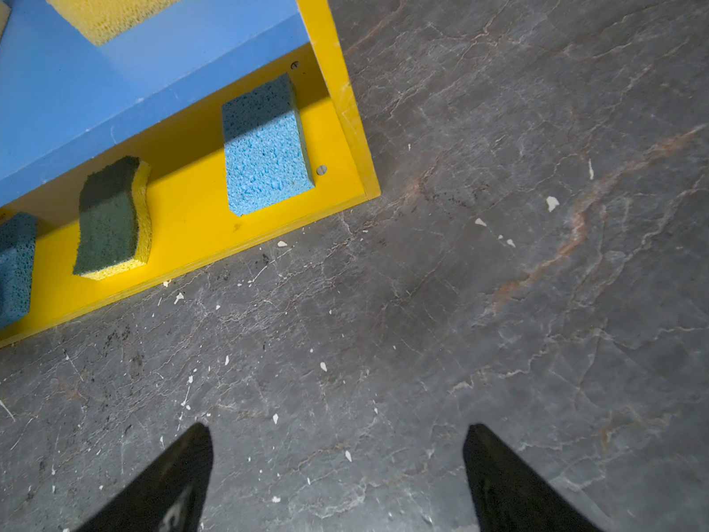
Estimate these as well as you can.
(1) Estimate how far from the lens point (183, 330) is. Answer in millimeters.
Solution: 260 mm
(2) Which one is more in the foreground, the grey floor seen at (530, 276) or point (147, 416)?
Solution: The grey floor seen at (530, 276)
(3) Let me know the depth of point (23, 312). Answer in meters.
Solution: 0.298 m
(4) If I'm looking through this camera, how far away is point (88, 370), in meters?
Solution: 0.272 m
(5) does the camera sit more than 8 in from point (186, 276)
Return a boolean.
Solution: True
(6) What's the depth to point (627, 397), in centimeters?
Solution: 17.5 cm
